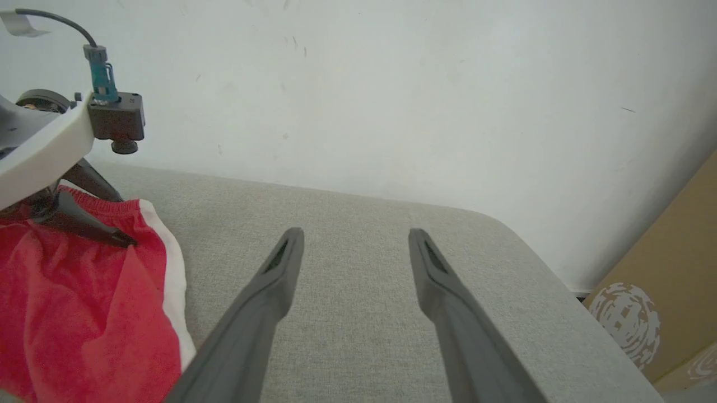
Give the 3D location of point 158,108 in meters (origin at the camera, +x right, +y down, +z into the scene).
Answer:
(-0.351, -0.161, 0.481)

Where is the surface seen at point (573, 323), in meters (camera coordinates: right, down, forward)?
(0.241, 0.138, 0.298)

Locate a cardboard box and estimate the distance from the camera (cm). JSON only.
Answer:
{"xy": [661, 290], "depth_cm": 58.1}

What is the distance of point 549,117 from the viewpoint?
516mm

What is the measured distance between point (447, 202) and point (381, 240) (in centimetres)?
32.1

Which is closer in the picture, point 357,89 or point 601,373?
point 601,373

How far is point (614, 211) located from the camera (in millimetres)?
655

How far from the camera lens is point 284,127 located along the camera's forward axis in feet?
1.668

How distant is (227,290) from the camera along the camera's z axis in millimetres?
239

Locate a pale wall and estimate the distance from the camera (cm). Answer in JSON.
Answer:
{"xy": [392, 84], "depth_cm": 47.3}

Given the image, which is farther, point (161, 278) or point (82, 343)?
point (161, 278)

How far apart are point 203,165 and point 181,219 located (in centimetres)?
28.3

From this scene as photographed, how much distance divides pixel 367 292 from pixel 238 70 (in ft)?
1.342

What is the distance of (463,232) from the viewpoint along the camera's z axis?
1.340ft

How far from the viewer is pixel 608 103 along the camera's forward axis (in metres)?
0.507

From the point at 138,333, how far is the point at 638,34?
78.7 centimetres

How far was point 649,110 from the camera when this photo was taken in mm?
522

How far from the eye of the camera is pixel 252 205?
35.9cm

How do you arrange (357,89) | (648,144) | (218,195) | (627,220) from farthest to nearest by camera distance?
(627,220) → (648,144) → (357,89) → (218,195)
